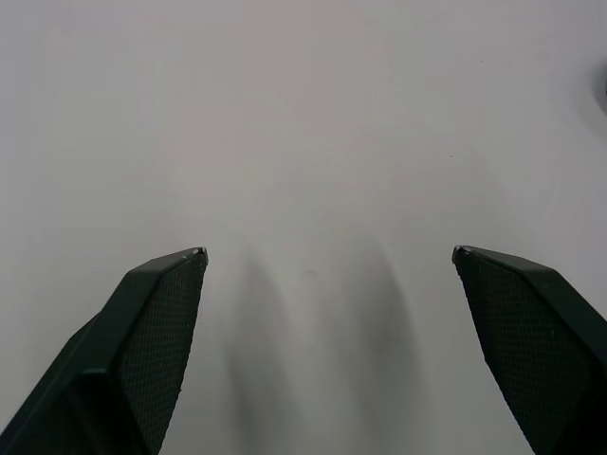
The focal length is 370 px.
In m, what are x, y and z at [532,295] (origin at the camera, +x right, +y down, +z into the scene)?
(0.043, 0.012, 0.068)

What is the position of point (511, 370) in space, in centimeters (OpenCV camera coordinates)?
(4.4, 2.9, 7.5)

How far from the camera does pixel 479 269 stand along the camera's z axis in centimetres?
8.8

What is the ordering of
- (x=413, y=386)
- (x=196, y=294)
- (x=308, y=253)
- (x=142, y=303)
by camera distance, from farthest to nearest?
(x=308, y=253) → (x=413, y=386) → (x=196, y=294) → (x=142, y=303)

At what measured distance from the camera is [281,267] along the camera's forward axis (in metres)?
0.137

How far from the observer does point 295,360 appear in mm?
126

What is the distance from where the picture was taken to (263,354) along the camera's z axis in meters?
0.128

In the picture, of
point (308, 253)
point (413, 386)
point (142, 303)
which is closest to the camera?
point (142, 303)

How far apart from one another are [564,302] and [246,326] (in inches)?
3.80

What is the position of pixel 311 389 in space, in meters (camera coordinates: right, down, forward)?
(0.004, 0.053, 0.122)

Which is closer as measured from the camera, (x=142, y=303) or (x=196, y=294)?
(x=142, y=303)

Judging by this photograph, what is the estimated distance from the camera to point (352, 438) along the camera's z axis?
115 mm

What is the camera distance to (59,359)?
0.191 ft

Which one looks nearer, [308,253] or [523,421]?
[523,421]

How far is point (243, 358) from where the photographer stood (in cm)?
12.7

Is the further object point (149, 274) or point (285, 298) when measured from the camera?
point (285, 298)

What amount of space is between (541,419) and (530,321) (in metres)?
0.018

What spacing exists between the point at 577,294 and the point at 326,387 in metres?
0.081

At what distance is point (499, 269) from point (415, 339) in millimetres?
52

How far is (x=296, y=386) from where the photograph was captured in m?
0.123

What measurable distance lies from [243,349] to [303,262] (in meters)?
0.037

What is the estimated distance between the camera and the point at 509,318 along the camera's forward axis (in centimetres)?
7.5

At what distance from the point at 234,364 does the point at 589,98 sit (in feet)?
0.590
